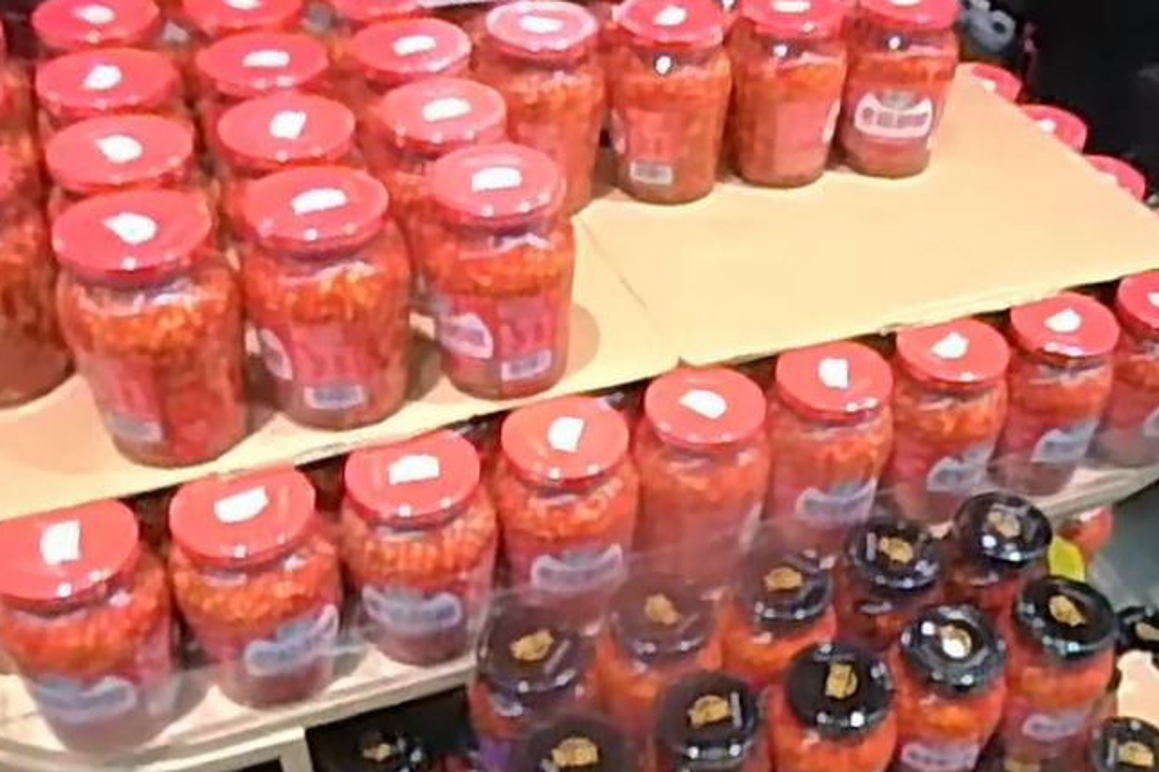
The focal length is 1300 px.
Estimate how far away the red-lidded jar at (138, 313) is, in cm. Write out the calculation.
Endpoints: (129, 190), (179, 468)
Actual size ≈ 13.8 cm
Size in pixels = √((179 - 129)² + (468 - 190)²) = 282 px
Depth = focal length × actual size / size in pixels = 1300 × 13.8 / 282 = 63.6 cm
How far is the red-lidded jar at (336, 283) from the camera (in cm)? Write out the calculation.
Endpoints: (326, 167), (325, 429)
Actual size ≈ 13.4 cm
Size in pixels = √((326 - 325)² + (429 - 167)²) = 262 px
Depth = focal length × actual size / size in pixels = 1300 × 13.4 / 262 = 66.5 cm
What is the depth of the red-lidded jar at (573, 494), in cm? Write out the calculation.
Endpoints: (579, 395), (579, 621)
Actual size ≈ 12.7 cm
Size in pixels = 621 - 395 = 226 px
Depth = focal length × actual size / size in pixels = 1300 × 12.7 / 226 = 73.1 cm
